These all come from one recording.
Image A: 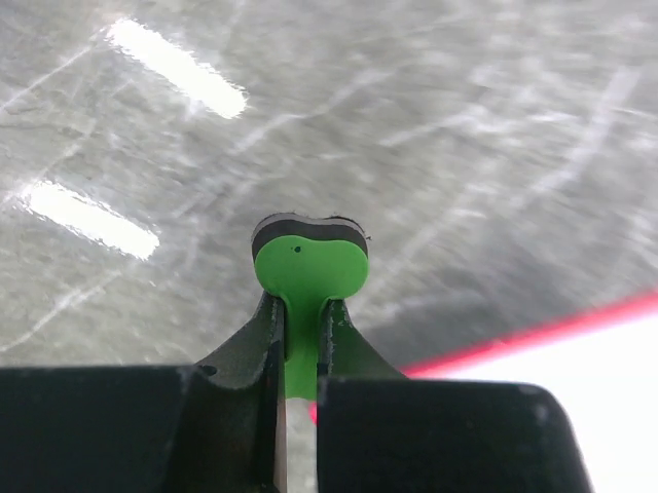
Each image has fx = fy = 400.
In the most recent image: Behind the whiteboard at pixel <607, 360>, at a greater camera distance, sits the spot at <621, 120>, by 13.5 cm.
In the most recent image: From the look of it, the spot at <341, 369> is 7.9 cm from the camera.
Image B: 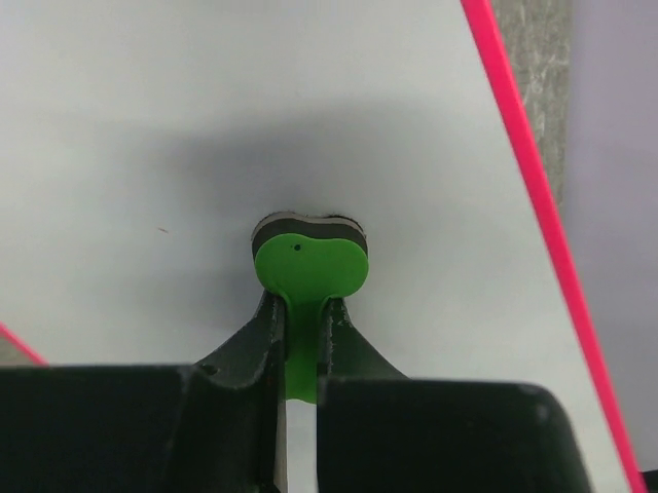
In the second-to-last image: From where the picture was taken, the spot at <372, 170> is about 28.7 cm away.
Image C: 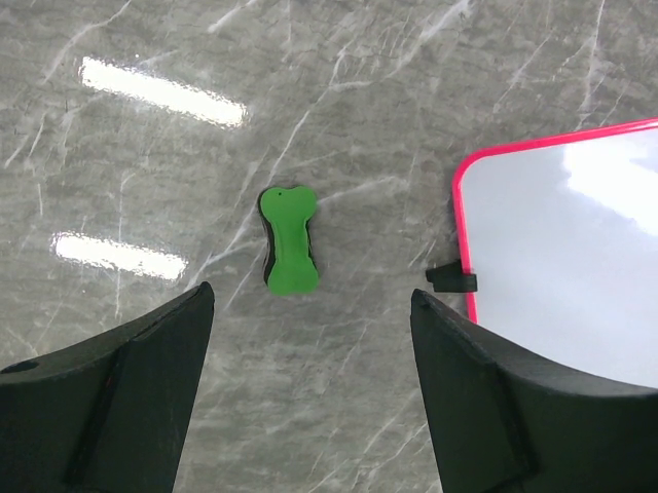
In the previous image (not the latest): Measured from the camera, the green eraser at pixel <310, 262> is 12.1 cm away.
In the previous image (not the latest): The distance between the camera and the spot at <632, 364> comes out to 59.1 cm.
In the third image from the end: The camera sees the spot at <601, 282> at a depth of 39.0 cm.
